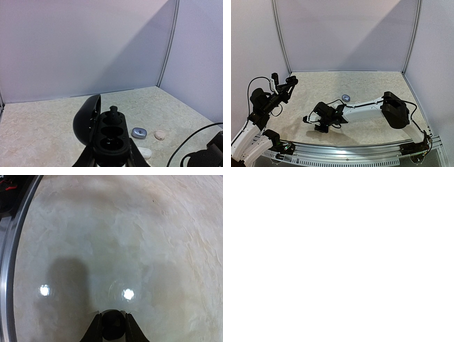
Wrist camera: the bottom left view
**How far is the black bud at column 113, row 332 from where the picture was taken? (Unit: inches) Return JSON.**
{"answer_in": 3.3}

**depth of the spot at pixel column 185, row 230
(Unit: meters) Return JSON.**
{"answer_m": 0.130}

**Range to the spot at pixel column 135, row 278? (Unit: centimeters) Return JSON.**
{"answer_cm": 10.9}

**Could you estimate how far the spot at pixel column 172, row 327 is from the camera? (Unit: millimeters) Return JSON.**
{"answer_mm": 99}

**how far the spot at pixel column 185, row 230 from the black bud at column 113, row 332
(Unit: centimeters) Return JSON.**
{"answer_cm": 14.2}

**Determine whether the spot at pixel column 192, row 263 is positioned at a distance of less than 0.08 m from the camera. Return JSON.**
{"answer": false}

